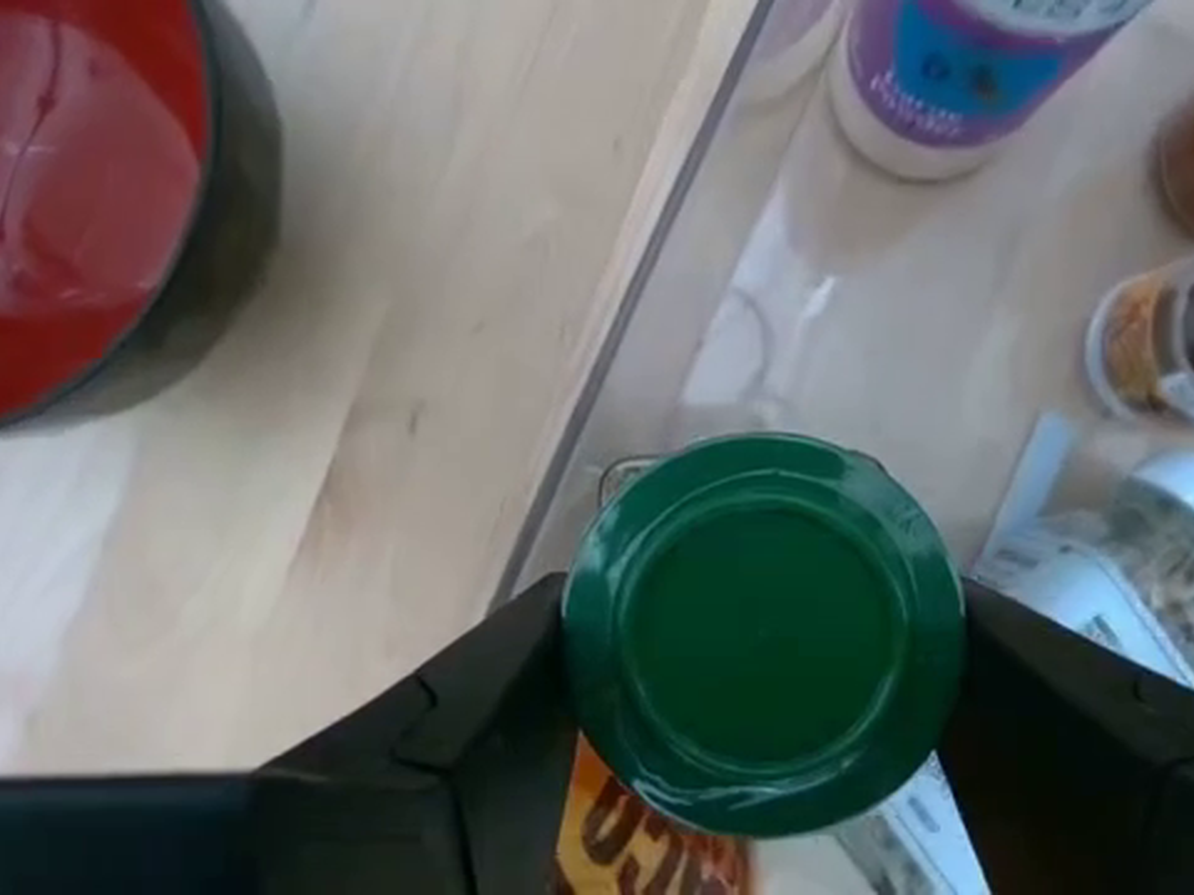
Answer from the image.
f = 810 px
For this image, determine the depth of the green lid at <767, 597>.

8.4 centimeters.

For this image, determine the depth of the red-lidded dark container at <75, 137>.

16.3 centimeters.

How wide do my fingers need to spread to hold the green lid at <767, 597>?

4.2 centimeters.

